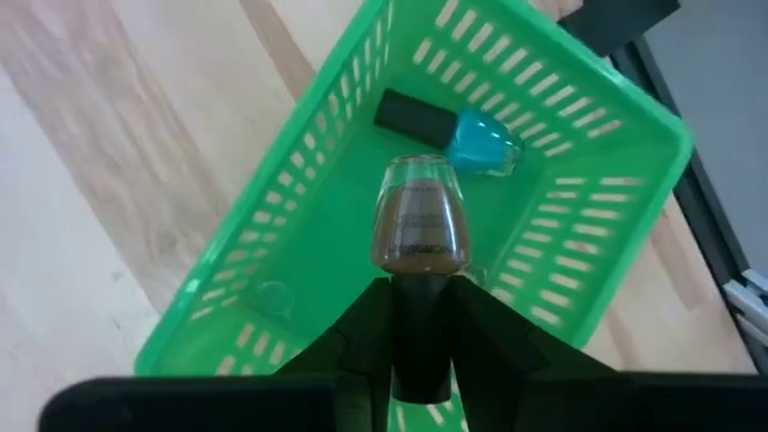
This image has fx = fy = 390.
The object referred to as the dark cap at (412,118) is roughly 3.3 cm long.
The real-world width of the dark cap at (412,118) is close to 1.5 cm.
